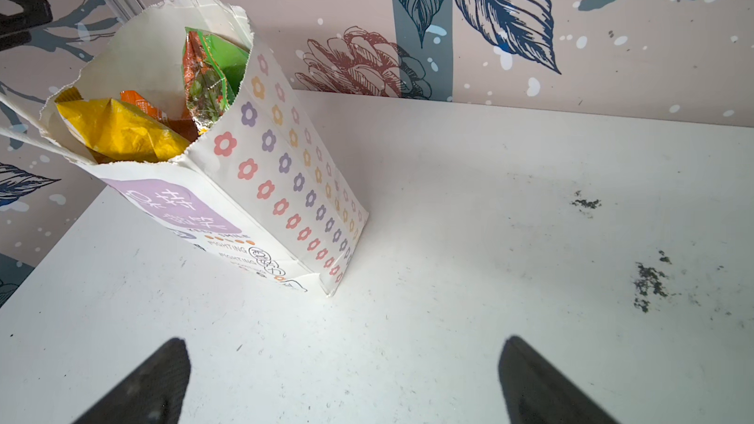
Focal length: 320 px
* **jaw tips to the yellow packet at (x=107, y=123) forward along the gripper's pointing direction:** 0.169 m.
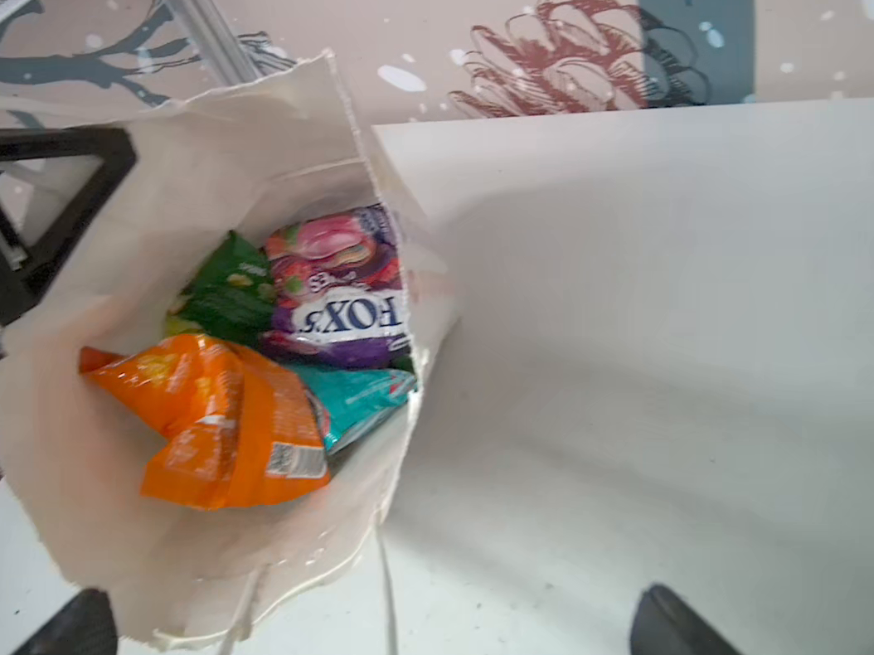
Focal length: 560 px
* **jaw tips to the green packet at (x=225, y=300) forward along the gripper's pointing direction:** 0.282 m.
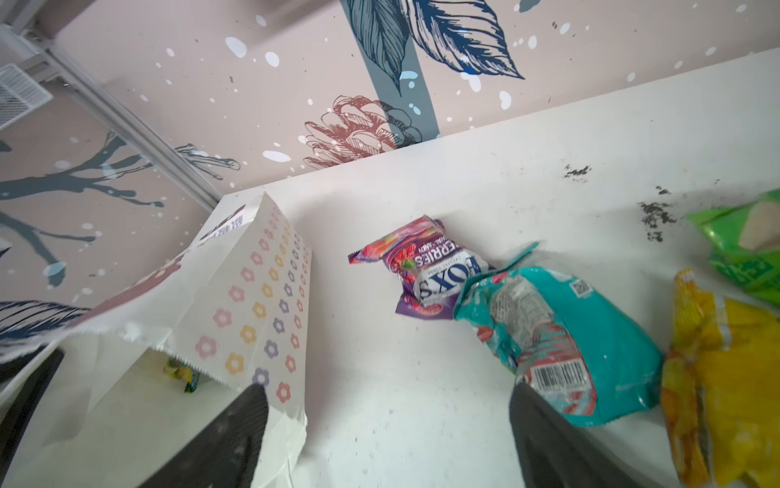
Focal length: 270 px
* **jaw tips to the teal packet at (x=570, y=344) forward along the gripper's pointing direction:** 0.084 m.
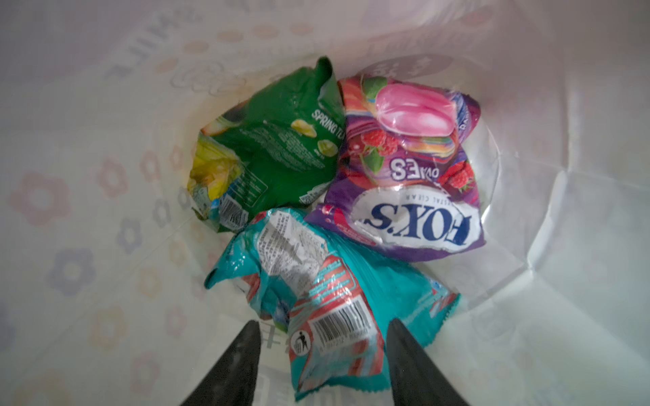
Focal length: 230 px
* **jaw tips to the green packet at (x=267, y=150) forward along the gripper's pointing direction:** 0.085 m.
